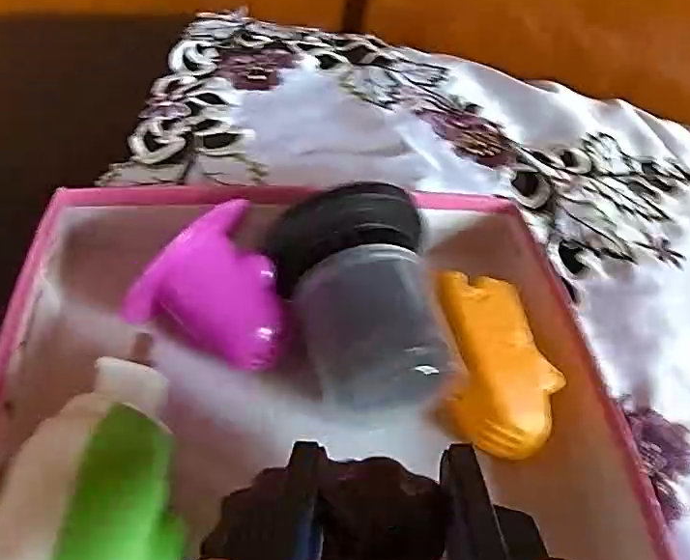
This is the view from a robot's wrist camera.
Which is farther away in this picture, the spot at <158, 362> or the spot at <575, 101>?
spot at <575, 101>

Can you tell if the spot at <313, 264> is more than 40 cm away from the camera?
No

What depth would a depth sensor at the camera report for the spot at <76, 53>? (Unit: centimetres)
35.4

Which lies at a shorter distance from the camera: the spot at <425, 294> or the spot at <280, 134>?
spot at <425, 294>

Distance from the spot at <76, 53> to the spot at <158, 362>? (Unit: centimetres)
27.0

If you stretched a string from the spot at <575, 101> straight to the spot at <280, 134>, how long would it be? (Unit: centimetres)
22.9

